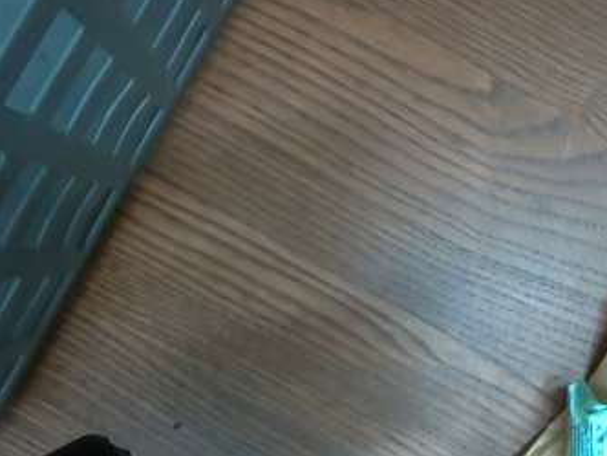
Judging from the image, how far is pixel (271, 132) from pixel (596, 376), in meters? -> about 0.195 meters
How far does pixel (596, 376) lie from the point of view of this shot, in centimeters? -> about 26.3 centimeters
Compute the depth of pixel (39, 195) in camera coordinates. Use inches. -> about 8.1 inches
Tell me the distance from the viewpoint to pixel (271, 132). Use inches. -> about 11.5 inches
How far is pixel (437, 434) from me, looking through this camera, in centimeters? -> about 27.4 centimeters
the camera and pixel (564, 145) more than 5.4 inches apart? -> yes
